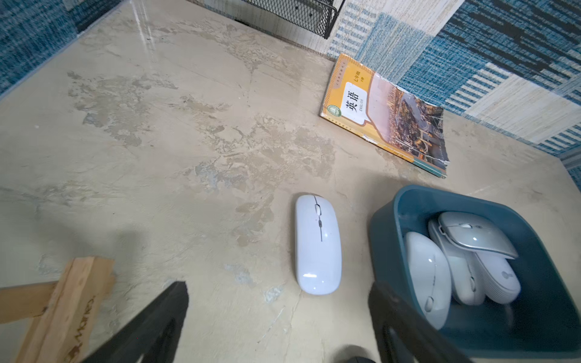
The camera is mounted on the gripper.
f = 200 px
the teal storage box at pixel (513,334) left or right of hand: Right
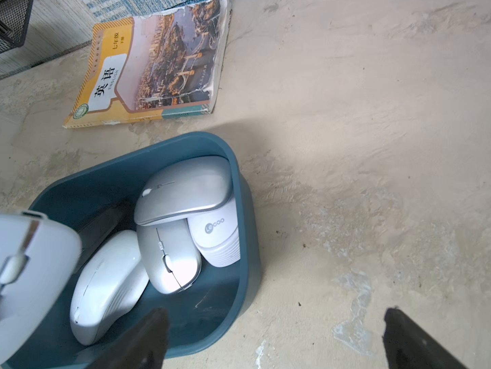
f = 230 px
the teal storage box at pixel (203,309) left or right of hand: Left
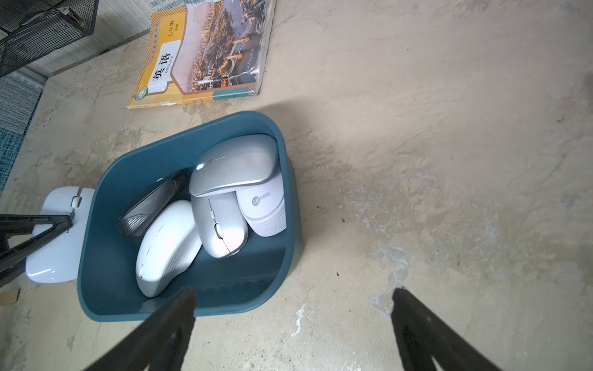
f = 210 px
the larger silver mouse at pixel (221,224) left or right of hand: Left
